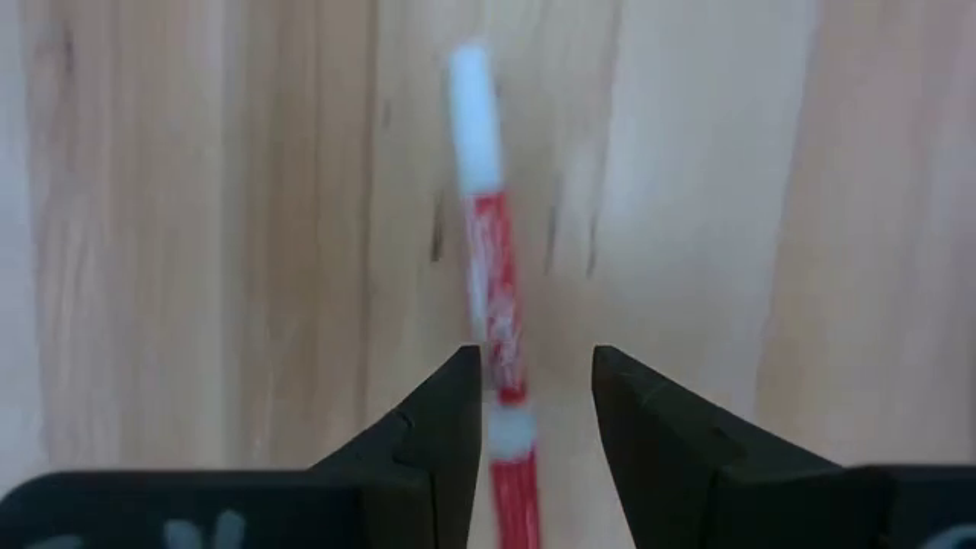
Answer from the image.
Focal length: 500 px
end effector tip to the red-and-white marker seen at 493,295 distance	1.8 cm.
